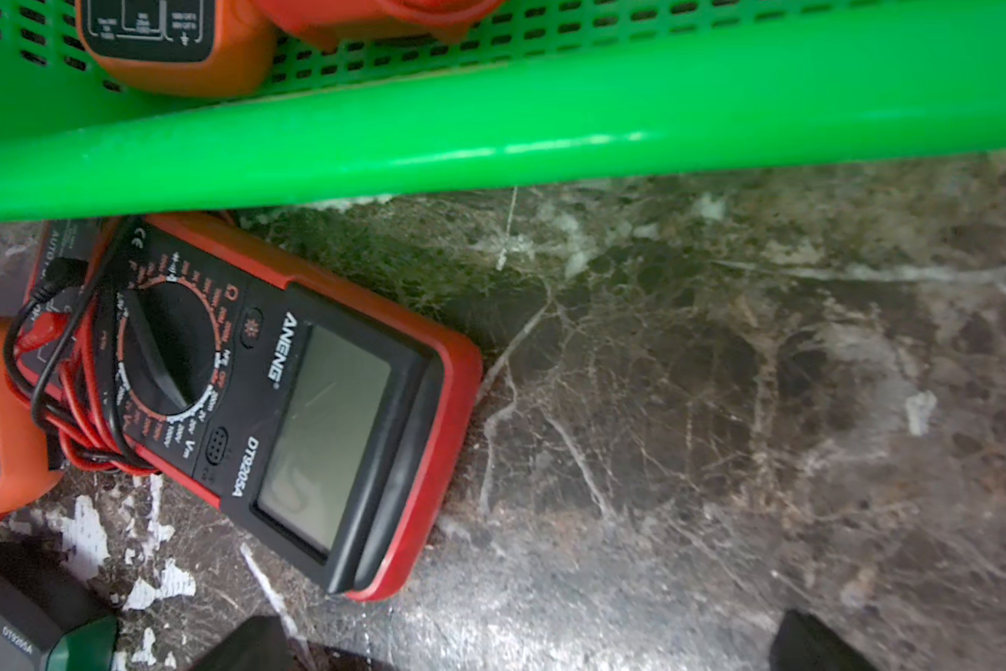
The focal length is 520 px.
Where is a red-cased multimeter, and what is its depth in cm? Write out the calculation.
Position in the image: (295, 397)
Edge pixels: (215, 506), (327, 272)
Size in pixels = √((327 - 215)² + (506 - 272)²) = 259 px
True size ≈ 8.6 cm
Depth = focal length · true size / size in pixels = 520 · 8.6 / 259 = 17.3 cm
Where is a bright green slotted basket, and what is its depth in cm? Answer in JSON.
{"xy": [862, 61], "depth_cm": 6.0}
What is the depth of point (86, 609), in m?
0.239
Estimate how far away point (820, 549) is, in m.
0.147
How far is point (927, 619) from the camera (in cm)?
13.9
